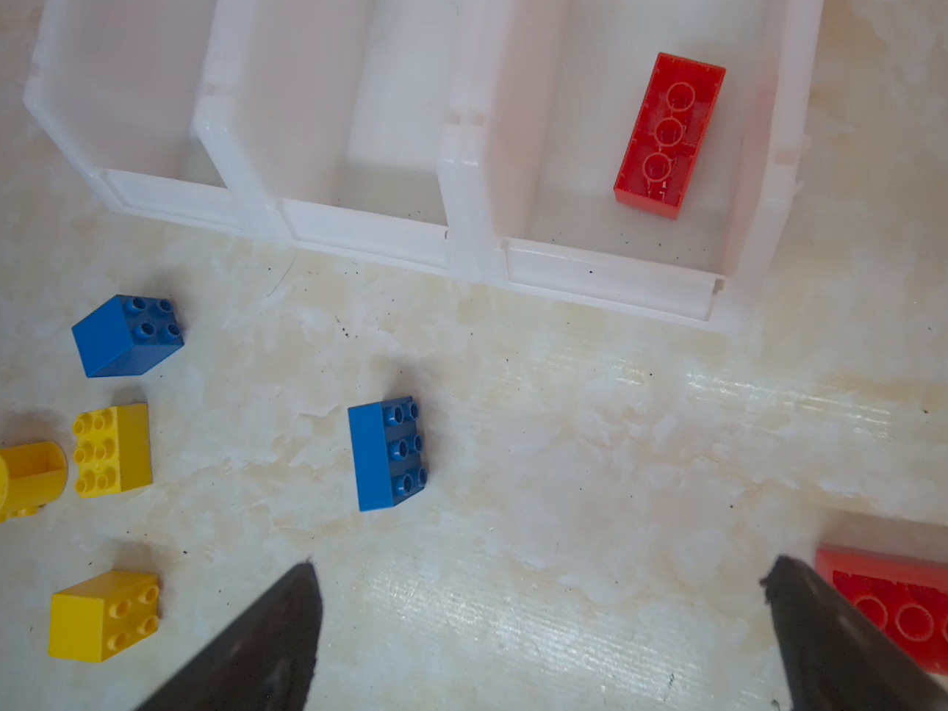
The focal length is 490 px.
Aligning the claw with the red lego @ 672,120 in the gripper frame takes 6.2 cm right and 5.8 cm up.
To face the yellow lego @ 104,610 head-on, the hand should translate 24.1 cm left and 17.6 cm down.
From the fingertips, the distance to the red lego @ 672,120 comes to 19.6 cm.
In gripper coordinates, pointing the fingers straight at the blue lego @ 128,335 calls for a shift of 23.5 cm left and 5.2 cm down.
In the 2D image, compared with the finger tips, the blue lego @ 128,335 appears higher.
